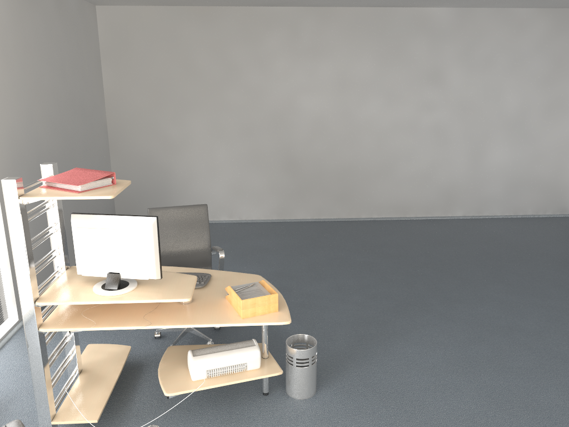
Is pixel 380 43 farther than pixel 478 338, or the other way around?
pixel 380 43

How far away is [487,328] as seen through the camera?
420 centimetres

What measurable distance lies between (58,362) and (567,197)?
7288 mm

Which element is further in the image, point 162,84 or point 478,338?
point 162,84

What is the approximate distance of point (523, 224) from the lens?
720 cm

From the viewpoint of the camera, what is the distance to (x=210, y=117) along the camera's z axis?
6.93 m

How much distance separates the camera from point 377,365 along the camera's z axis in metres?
3.66

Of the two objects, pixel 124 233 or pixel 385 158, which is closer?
pixel 124 233

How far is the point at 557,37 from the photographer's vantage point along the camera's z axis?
22.7 feet

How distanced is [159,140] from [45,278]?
2797 mm

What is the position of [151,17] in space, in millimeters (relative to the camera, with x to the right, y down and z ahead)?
(-1761, -2602, 6547)

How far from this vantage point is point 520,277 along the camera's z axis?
17.3 feet

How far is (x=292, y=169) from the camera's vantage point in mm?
7189

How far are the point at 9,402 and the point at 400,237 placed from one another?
4845mm

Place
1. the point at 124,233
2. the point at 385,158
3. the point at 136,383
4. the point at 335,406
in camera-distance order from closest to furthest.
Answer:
the point at 124,233 < the point at 335,406 < the point at 136,383 < the point at 385,158

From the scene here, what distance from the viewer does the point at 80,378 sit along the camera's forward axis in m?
3.27

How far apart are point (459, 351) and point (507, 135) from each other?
4475 mm

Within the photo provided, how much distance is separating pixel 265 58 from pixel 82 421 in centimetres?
521

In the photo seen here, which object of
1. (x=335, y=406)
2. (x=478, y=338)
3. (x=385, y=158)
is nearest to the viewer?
(x=335, y=406)

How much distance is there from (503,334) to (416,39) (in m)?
4.36

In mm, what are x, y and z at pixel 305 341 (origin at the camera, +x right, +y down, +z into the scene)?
(143, 878, 3379)

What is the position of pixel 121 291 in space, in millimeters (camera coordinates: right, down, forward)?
(-915, 437, 2775)

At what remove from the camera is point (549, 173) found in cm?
743
